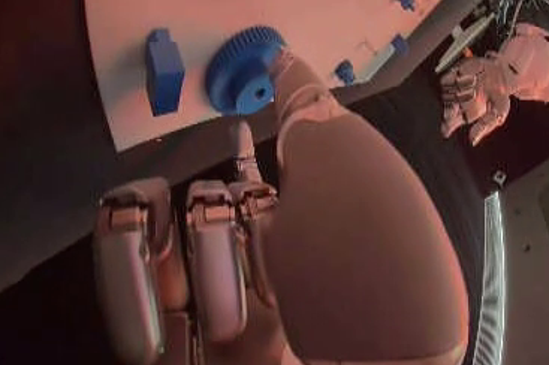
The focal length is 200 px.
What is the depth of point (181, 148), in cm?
17.7
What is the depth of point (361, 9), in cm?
16.2
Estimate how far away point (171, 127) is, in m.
0.138
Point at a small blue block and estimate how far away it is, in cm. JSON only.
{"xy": [165, 71], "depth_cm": 6.8}
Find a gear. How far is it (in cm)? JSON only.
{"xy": [246, 72], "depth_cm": 11.6}
